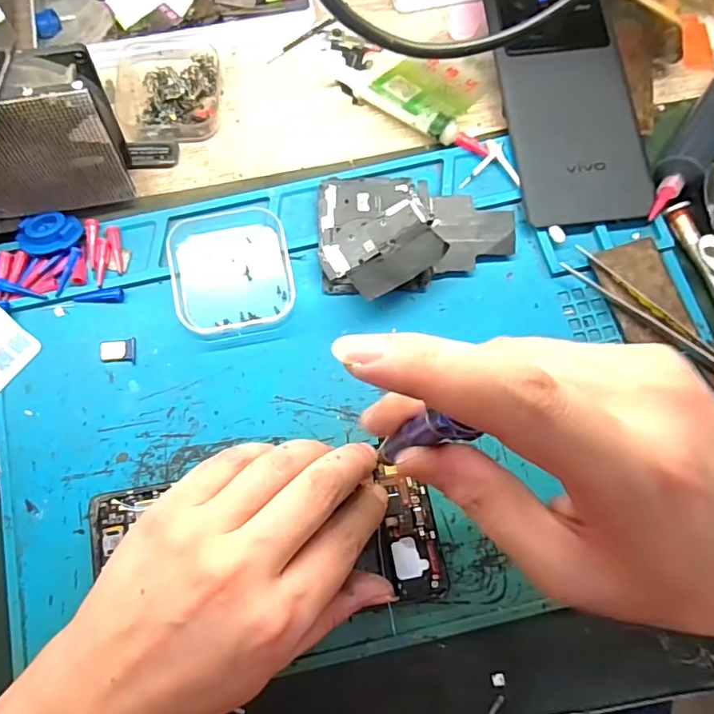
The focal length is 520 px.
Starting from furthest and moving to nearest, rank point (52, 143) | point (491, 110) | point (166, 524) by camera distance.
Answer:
point (491, 110)
point (52, 143)
point (166, 524)

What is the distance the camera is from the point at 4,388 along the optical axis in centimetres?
25.4

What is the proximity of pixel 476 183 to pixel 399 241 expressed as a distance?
0.06 m

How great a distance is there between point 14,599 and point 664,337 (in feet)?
1.15

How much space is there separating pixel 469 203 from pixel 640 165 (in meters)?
0.10

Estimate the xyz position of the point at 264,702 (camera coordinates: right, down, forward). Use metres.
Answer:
(-0.045, 0.161, 0.238)

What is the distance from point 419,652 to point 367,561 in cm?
4.9

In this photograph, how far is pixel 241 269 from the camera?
0.928 ft

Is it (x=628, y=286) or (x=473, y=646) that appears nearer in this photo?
(x=473, y=646)

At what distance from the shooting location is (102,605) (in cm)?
18.6

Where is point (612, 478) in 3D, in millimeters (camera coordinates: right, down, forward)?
(60, 30, 138)

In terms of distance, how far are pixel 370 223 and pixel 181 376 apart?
0.436 feet

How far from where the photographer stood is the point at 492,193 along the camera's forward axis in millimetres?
313

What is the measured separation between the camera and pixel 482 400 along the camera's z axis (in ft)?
0.43

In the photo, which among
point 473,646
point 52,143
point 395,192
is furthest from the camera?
point 395,192

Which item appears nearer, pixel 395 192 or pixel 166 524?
pixel 166 524

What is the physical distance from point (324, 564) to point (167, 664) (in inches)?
2.59

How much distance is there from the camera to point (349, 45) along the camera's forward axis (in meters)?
0.34

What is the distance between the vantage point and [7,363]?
10.03 inches

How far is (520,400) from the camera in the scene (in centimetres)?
13.1

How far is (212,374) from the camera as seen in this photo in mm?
272

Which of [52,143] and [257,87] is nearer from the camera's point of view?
[52,143]

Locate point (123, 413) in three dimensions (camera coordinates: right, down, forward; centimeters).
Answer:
(-12.3, 3.0, 25.9)
